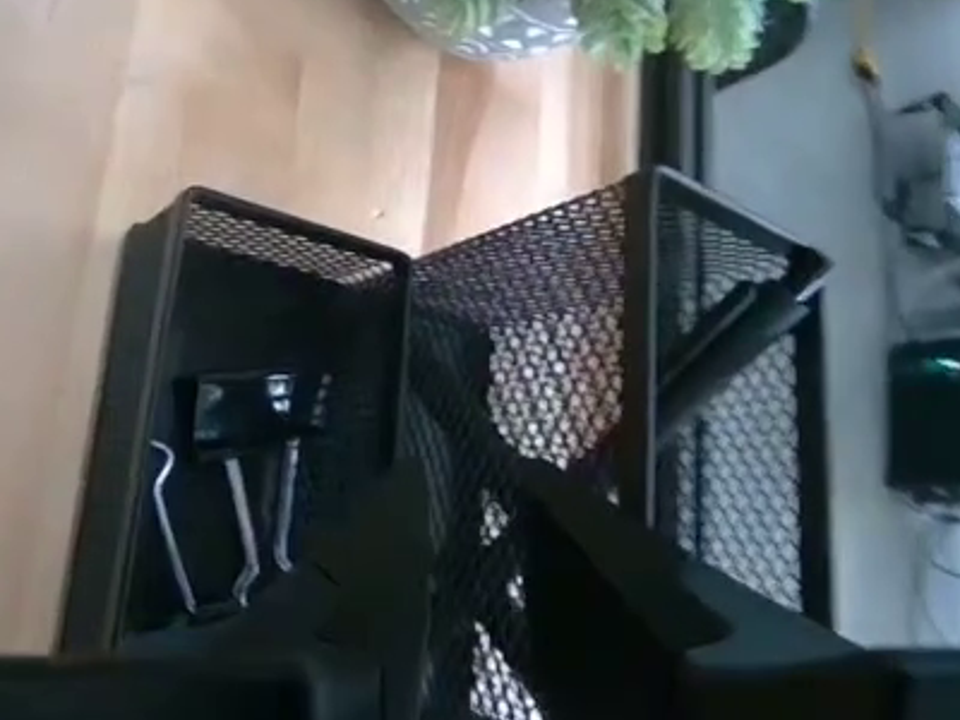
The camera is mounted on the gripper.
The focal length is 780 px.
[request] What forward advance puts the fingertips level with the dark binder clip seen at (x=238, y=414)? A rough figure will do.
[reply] about 2 inches
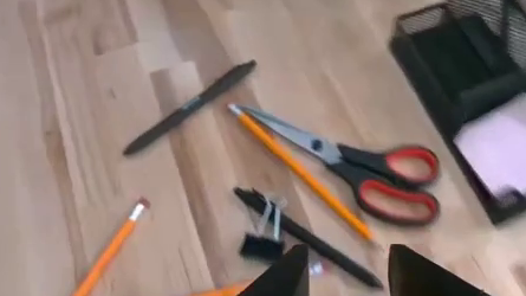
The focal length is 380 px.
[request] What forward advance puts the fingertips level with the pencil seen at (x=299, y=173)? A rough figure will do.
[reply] about 8 inches
